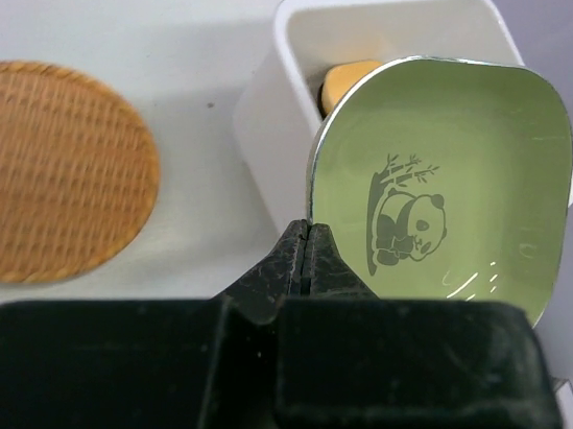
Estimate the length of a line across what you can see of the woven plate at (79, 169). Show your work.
Real span ≈ 16.8 cm
Edges: (79, 73), (79, 272)
Span in the image = 272 − 73 = 199 px
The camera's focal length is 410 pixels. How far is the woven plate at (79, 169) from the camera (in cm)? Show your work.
Depth = focal length × real span / span in the image = 410 × 16.8 / 199 = 34.6 cm
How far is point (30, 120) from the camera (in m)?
0.33
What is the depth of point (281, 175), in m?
0.36
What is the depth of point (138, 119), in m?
0.36
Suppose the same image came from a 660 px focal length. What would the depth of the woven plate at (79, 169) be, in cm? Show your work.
Depth = focal length × real span / span in the image = 660 × 16.8 / 199 = 55.7 cm
